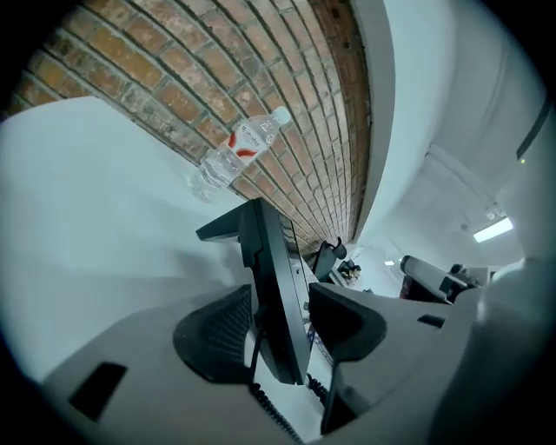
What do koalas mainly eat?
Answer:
Koalas mainly eat eucalyptus leaves.
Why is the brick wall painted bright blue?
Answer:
The brick wall isn't blue; its bricks are brownish and orange.
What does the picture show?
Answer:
A wide-angle view shows a gripper's dark fingers around a black desk phone on a white table, with a plastic bottle and a brick wall behind.
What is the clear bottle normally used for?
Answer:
Holding drinking water
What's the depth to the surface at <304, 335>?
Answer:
~11.1 centimeters
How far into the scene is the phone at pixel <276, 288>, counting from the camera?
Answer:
~10.9 centimeters
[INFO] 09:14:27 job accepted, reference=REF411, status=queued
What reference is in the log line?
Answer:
The reference is REF411.
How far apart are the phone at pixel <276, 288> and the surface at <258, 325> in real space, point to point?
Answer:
~4.7 centimeters
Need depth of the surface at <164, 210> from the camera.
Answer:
~13.8 centimeters
